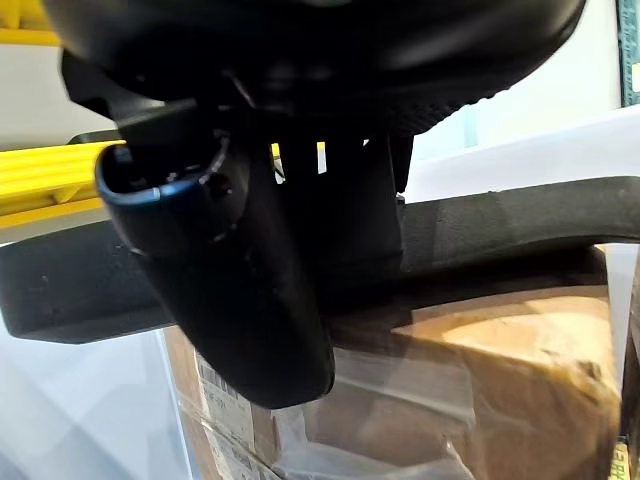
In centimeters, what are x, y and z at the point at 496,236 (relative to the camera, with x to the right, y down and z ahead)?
(5.1, -0.4, 8.7)

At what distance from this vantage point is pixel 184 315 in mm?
65

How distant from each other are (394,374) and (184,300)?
63mm

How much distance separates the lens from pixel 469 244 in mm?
86

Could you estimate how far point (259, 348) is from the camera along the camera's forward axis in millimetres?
72

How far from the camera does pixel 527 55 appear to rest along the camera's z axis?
0.050 metres

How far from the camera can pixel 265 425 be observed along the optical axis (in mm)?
130

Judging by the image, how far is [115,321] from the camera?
85mm

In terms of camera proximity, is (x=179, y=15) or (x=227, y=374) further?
(x=227, y=374)

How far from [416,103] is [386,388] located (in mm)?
79

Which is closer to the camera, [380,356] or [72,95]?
[72,95]

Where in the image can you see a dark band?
(501, 229)

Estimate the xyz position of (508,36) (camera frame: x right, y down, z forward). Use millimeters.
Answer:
(29, -32, 46)

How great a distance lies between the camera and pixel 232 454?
151mm

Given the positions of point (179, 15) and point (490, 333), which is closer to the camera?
point (179, 15)

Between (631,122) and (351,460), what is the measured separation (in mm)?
286

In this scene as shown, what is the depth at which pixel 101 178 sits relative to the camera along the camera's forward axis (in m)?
0.053

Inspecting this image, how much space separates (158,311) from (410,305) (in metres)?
0.069
